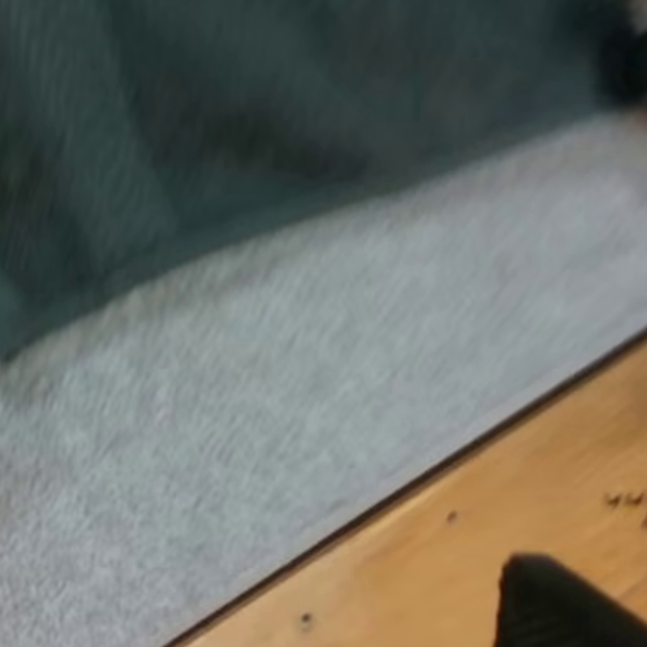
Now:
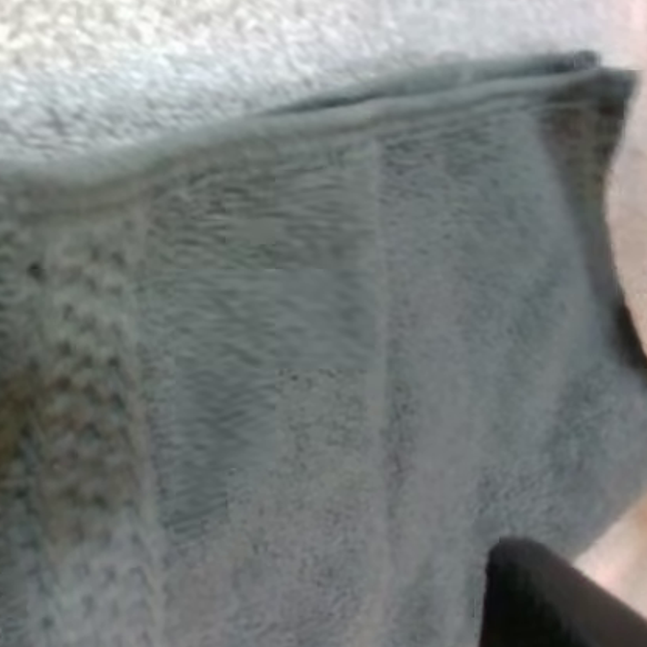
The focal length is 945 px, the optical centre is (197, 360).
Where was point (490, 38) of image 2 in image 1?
out of view
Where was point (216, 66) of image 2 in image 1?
out of view
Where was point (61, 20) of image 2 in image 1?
out of view
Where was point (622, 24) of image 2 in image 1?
out of view
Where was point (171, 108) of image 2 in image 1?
out of view
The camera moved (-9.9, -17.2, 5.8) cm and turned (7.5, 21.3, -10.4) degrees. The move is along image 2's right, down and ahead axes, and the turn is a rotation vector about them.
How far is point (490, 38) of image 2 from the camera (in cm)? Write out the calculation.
In image 1: out of view, so can't triangulate
Depth by eye ≈ 25.3 cm
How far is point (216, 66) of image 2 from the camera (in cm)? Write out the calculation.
In image 1: out of view, so can't triangulate
Depth by eye ≈ 17.1 cm
